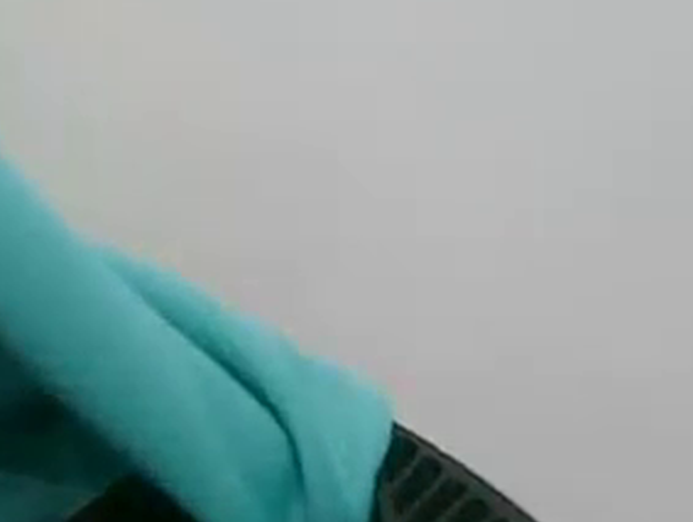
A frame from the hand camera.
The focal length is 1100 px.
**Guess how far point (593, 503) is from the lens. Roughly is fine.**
60 centimeters

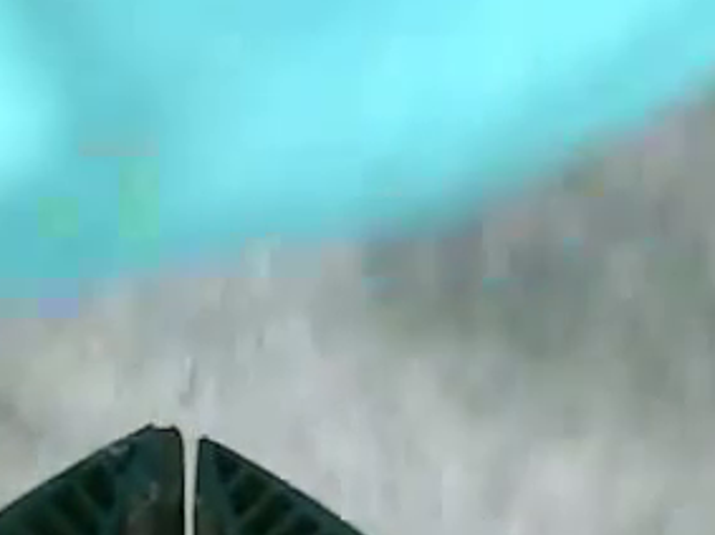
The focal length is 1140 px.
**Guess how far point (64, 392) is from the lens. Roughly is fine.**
16 centimeters

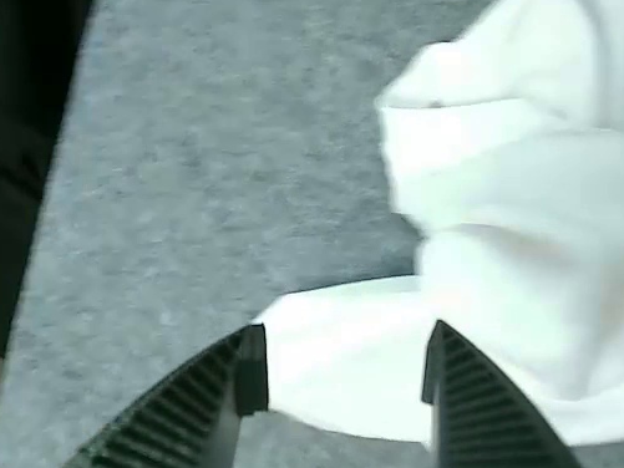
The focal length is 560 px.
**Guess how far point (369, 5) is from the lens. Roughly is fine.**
29 centimeters

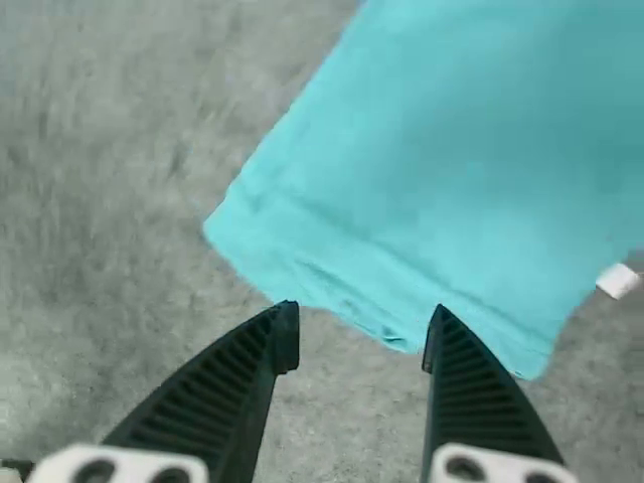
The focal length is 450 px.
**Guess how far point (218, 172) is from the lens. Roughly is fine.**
21 centimeters

